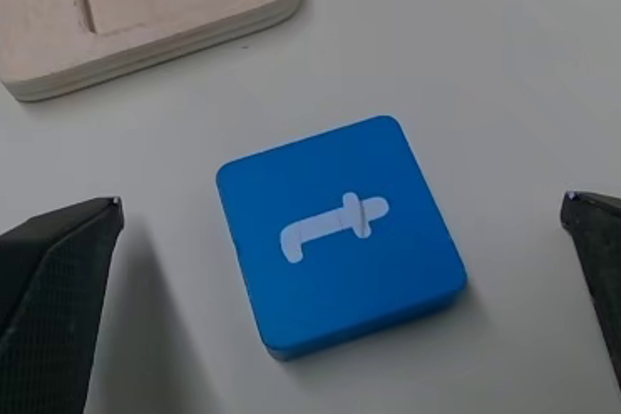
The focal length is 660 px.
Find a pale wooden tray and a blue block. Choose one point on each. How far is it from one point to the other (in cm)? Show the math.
Pale wooden tray: at (81, 20), depth ≈ 13.1 cm
Blue block: at (345, 248), depth ≈ 9.9 cm
Gap in the image plane ≈ 6.4 cm
Depth gap = 13.1 − 9.9 = 3.2 cm
Total distance = √(gap in the image plane² + depth gap²) = √(6.4² + 3.2²) = 7.2 cm
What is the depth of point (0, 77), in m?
0.126
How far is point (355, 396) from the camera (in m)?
0.099
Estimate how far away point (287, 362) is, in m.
0.102
